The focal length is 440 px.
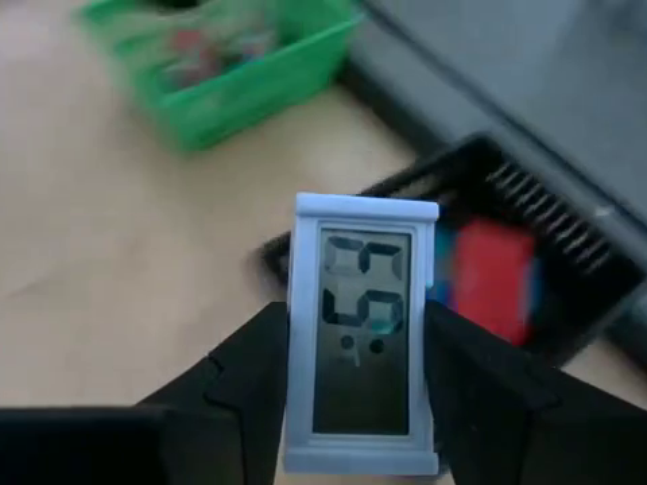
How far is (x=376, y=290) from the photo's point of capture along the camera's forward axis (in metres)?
0.102

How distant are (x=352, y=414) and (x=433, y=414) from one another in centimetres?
1.7

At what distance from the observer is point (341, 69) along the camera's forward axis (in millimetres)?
314

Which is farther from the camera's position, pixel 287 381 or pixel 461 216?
pixel 461 216

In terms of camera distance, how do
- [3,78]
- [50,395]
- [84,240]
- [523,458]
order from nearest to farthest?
[523,458], [50,395], [84,240], [3,78]

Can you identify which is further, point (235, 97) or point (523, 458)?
point (235, 97)

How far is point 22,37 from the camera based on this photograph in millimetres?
327

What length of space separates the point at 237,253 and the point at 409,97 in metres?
0.164

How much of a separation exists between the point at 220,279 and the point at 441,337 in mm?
171

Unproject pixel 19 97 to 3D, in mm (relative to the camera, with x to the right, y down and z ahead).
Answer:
(-212, -101, 295)

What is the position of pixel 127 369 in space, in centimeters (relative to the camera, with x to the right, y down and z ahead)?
(-9.6, 6.2, 20.9)

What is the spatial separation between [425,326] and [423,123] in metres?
0.229

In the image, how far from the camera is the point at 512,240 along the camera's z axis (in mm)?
230

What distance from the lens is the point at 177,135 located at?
267mm

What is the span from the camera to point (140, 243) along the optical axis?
0.805 feet

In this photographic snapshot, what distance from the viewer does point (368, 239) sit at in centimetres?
10.3

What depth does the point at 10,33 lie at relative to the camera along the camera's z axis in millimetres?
328
